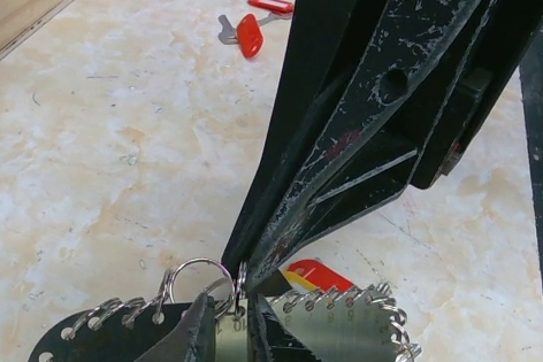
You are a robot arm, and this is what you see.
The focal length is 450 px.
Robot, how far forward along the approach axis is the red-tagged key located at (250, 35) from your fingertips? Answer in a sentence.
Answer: The remaining forward travel before the fingers are even with the red-tagged key located at (250, 35) is 311 millimetres.
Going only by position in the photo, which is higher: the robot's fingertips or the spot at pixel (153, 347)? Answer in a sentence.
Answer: In the photo, the robot's fingertips appear higher than the spot at pixel (153, 347).
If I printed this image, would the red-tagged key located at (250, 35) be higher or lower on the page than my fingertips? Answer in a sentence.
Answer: In the image, the red-tagged key located at (250, 35) appears higher than the fingertips.
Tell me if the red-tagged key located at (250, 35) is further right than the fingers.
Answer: yes
